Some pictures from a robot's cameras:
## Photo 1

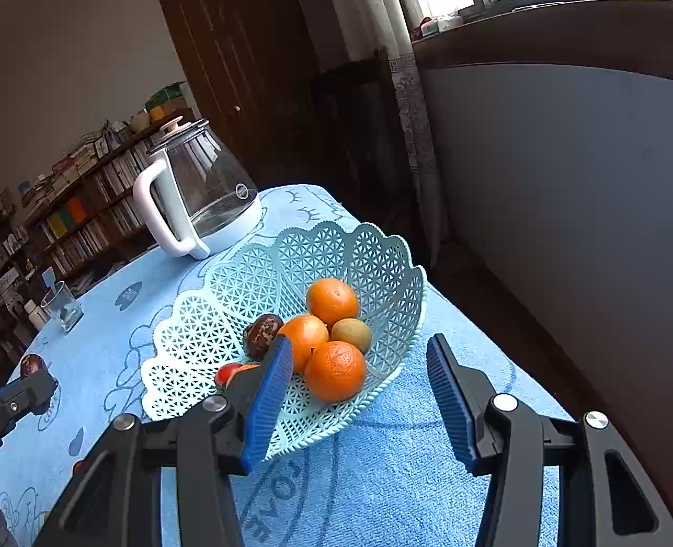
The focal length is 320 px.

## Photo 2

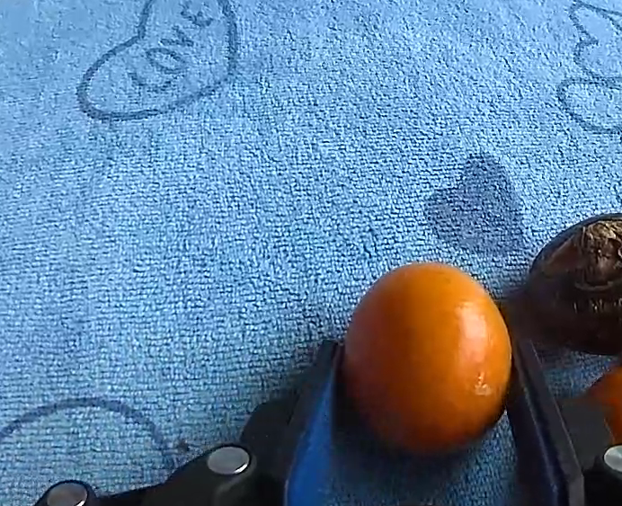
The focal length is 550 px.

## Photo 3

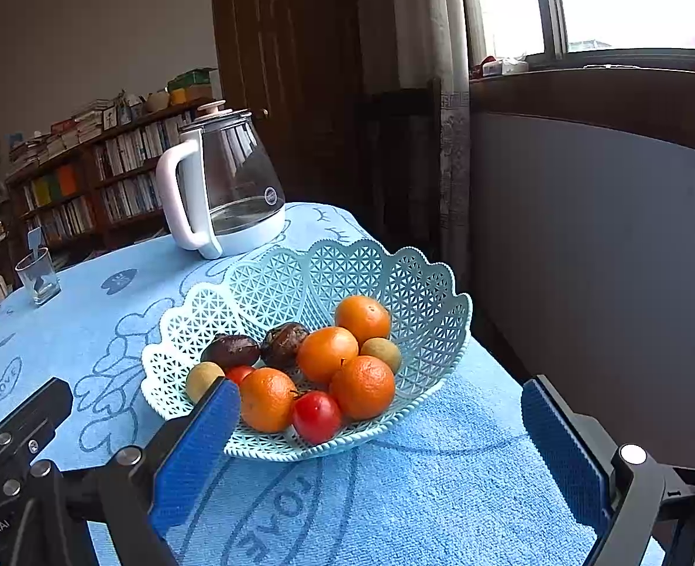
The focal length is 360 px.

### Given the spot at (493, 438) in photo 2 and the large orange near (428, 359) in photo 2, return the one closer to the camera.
large orange near (428, 359) in photo 2

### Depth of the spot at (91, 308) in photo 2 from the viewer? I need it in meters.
0.14

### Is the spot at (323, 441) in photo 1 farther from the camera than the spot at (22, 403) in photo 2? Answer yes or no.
Yes.

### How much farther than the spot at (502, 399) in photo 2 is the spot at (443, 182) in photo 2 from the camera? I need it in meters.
0.06

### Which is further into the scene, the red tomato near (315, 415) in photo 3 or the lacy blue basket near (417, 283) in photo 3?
lacy blue basket

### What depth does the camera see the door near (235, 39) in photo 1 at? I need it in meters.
1.48

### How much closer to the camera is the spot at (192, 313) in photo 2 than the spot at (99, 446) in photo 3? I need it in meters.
0.06

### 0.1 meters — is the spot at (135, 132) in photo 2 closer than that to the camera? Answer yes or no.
No.

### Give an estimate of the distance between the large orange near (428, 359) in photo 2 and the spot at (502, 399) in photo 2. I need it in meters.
0.02

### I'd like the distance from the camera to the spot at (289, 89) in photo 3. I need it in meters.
1.76

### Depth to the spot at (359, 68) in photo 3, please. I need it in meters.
1.69

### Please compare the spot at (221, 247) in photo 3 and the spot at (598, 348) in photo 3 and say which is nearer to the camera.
spot at (221, 247) in photo 3

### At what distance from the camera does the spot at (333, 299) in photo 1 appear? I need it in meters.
0.23

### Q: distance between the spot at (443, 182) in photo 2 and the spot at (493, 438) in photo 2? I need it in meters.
0.08

